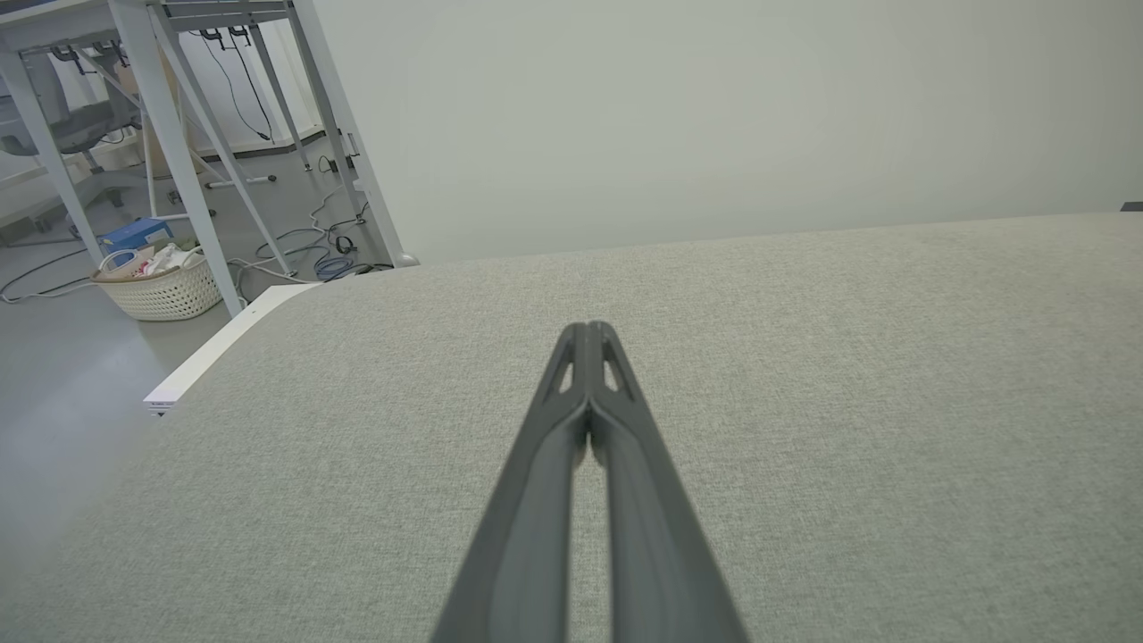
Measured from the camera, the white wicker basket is 114.7 centimeters away.
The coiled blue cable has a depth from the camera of 136.1 centimeters.
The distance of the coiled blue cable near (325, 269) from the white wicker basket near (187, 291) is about 35.2 centimeters.
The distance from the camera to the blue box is 127.9 centimeters.
